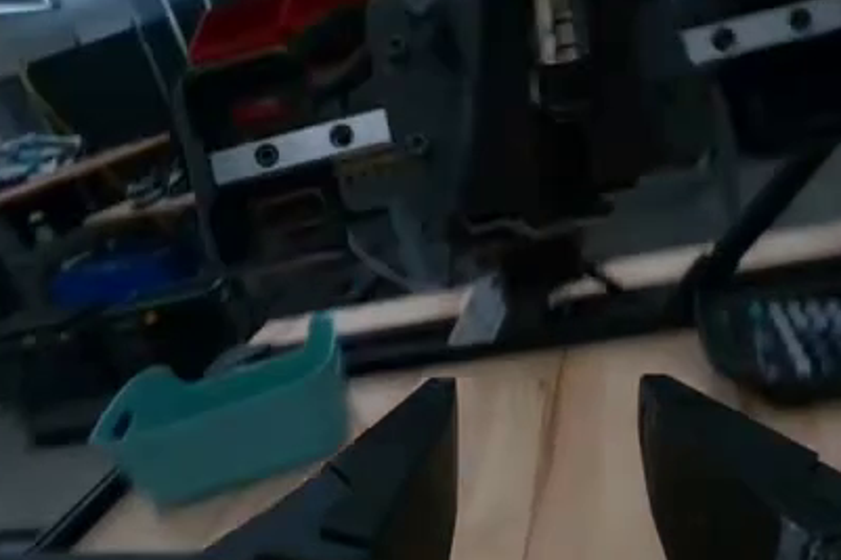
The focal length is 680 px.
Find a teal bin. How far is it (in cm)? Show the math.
Pixel: (212, 433)
Edge pixels: (109, 453), (345, 379)
Size in pixels = sqrt((345 - 109)^2 + (453 - 379)^2) = 247 px
Physical size ≈ 19.1 cm
Distance from the camera = focal length * physical size / size in pixels = 680 * 19.1 / 247 = 52.6 cm
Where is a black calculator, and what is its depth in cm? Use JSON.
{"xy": [814, 349], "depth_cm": 47.8}
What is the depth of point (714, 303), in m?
0.56
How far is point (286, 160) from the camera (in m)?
0.18
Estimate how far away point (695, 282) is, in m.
0.60
